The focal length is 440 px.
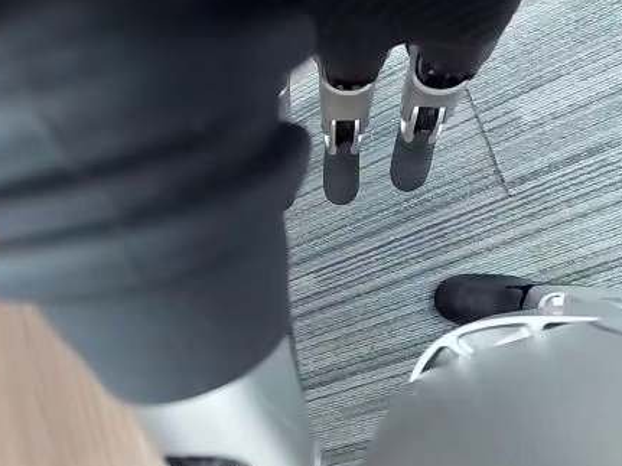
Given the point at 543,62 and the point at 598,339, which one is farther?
the point at 543,62

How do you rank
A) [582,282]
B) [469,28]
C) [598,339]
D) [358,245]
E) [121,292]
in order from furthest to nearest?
1. [358,245]
2. [582,282]
3. [598,339]
4. [469,28]
5. [121,292]

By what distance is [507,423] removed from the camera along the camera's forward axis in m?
0.103

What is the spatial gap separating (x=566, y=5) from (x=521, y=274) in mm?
334

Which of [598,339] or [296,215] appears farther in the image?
[296,215]

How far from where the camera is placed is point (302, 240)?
66.0cm

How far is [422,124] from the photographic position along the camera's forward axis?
0.570 ft

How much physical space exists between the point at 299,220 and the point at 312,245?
4.5 centimetres

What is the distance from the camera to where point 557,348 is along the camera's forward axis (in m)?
0.124

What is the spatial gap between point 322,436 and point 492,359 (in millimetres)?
540

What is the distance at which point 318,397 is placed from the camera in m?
0.614

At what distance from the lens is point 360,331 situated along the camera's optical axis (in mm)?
608

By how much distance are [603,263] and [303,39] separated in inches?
22.88

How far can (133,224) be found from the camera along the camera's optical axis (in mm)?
48

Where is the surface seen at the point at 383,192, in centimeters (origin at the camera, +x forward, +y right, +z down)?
(62.8, 9.9, -5.5)

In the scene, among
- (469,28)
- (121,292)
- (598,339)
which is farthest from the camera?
(598,339)

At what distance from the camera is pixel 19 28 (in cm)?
4.2

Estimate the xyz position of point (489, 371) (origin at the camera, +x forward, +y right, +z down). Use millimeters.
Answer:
(123, 50, 39)

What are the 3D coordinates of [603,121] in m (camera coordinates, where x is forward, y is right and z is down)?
(0.551, 0.343, -0.128)

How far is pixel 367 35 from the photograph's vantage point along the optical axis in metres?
0.097

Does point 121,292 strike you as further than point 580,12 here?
No

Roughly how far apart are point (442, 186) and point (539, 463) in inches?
20.08
